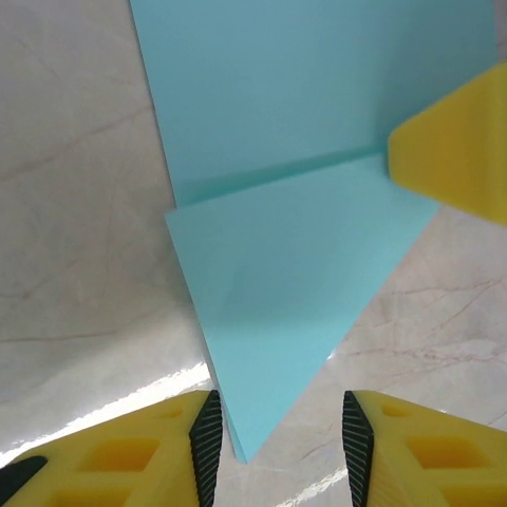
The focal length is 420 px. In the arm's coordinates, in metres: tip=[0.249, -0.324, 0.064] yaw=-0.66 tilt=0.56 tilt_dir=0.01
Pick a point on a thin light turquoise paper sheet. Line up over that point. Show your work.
Thin light turquoise paper sheet: at (266, 85)
Spot straight below the gripper: (217, 348)
Gap right in the image ≈ 0.016 m
Gap up in the image ≈ 0.083 m
Image right, in the arm's axes = (cos(yaw), sin(yaw)) = (cos(-0.66), sin(-0.66)) = (0.790, -0.613)
Image up, in the arm's axes = (-sin(yaw), cos(yaw)) = (0.613, 0.790)
Move = gap right × image right + gap up × image up = 0.016 × (0.790, -0.613) + 0.083 × (0.613, 0.790) = (0.064, 0.056) m
Target = tip + move = (0.249, -0.324) + (0.064, 0.056) = (0.313, -0.268) m
Length of the move = √(0.064² + 0.056²) = 0.085 m
Lined up to begin with (within 0.02 m)? 0.085 ≥ 0.02, so no
